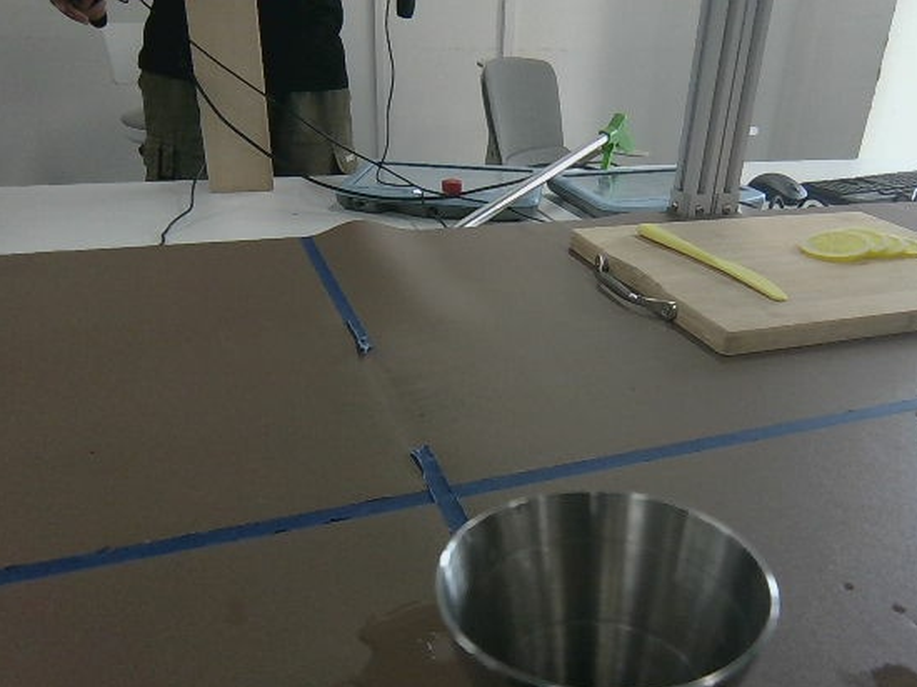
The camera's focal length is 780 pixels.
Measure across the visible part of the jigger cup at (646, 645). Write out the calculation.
Actual span ≈ 6.3 cm
Edges: (455, 645), (761, 645)
Span in pixels = 761 - 455 = 306 px
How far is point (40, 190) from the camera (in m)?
1.140
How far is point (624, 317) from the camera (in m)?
0.544
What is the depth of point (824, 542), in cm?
33.1
